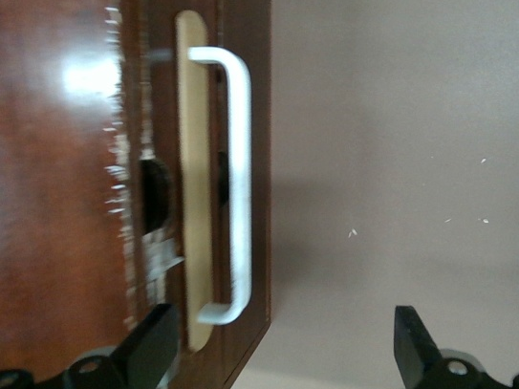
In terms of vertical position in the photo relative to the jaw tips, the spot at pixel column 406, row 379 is further down.
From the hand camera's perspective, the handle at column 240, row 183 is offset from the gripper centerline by 5.9 cm up.
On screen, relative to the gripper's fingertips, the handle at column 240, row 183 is higher.
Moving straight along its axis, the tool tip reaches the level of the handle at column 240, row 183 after 5.4 cm.
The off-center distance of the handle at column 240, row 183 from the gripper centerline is 2.9 cm left.
